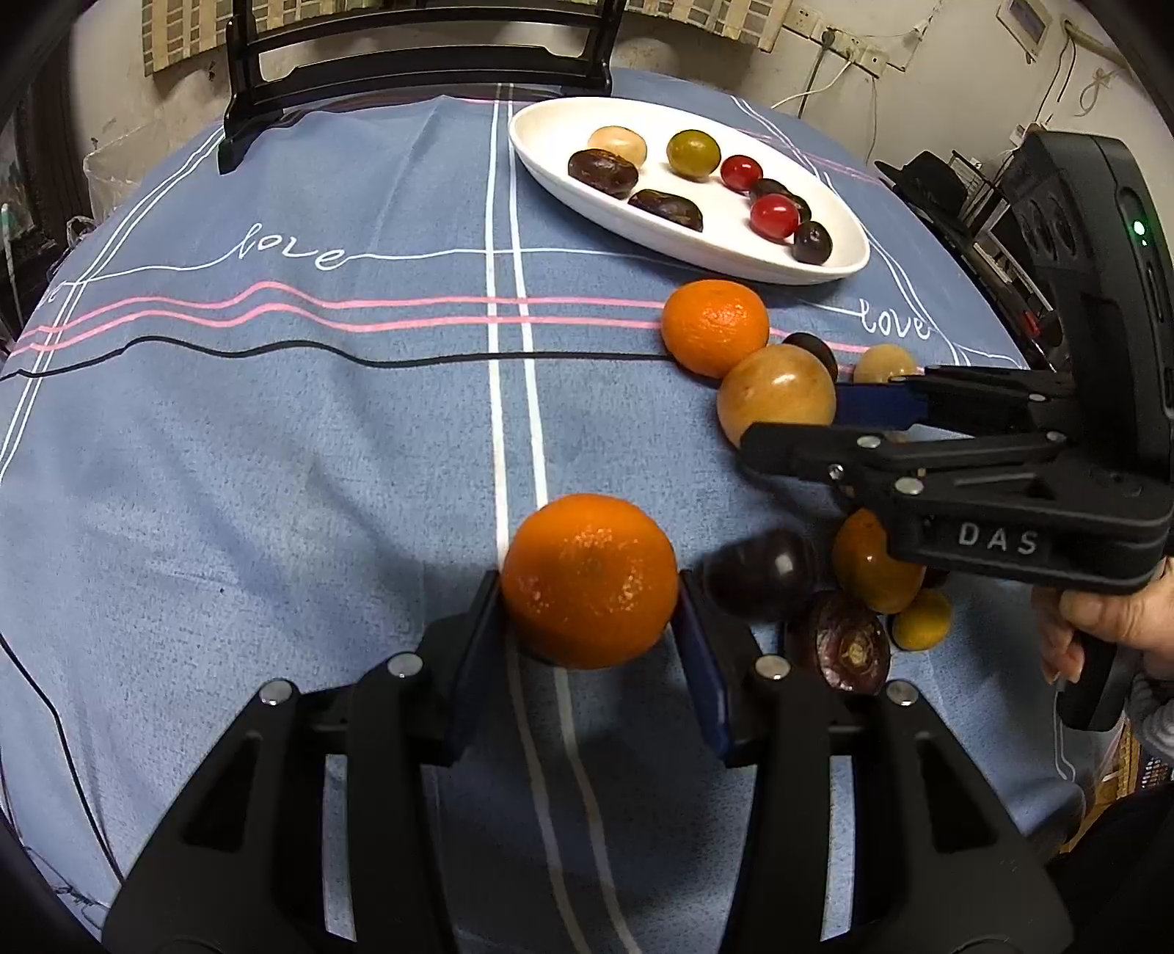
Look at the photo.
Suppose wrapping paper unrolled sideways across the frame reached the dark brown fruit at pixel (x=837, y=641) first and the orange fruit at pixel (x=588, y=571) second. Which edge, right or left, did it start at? right
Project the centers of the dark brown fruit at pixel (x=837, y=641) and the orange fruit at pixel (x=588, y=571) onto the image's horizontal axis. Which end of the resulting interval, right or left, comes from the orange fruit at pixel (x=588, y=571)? left
